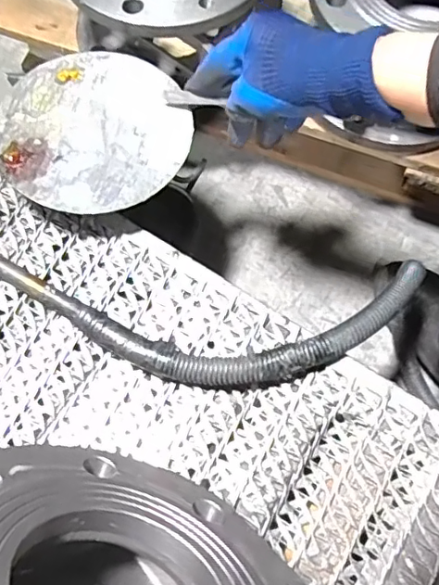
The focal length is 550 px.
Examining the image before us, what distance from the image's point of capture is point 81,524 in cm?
28.1

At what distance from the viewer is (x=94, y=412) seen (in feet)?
1.384

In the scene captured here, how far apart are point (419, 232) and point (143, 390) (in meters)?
0.464

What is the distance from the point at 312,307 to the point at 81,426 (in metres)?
0.352

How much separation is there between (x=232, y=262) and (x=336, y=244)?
13.9 centimetres

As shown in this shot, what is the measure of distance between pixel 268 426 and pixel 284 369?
0.158 ft

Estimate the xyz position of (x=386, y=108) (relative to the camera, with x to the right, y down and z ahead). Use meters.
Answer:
(0.108, -0.119, 0.361)

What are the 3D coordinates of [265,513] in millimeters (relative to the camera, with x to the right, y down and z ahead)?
(33, 161, 400)

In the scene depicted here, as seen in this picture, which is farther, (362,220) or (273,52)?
(362,220)

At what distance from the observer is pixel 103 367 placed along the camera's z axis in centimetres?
43.6

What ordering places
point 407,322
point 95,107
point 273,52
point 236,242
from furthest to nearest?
point 236,242, point 407,322, point 95,107, point 273,52

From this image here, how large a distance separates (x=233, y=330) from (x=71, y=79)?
26.6 cm

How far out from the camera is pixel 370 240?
722mm

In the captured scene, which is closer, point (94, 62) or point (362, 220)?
point (94, 62)

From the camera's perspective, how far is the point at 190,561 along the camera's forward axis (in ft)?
0.918

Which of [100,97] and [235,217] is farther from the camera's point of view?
[235,217]

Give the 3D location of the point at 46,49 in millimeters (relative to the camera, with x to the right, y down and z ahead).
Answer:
(-206, -289, 652)

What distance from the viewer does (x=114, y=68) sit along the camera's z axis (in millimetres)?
496

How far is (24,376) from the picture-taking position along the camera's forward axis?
43.2 centimetres

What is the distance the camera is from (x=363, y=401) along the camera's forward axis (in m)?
0.430

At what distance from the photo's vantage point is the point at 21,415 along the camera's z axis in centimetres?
42.1

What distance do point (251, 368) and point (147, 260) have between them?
5.21 inches

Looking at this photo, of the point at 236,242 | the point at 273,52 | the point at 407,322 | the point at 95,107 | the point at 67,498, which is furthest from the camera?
the point at 236,242
